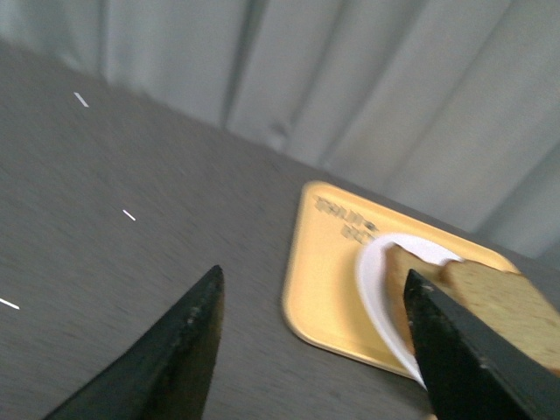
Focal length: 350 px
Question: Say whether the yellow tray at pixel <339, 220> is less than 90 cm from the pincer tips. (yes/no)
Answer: yes

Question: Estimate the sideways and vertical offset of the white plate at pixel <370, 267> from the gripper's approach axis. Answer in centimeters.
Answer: right 8.3 cm, then down 15.8 cm

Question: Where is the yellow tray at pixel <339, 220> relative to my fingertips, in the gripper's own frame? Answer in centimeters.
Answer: right 6.8 cm, then down 16.8 cm, then forward 31.3 cm

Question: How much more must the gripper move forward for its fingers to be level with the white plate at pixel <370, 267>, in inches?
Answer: roughly 8.0 in

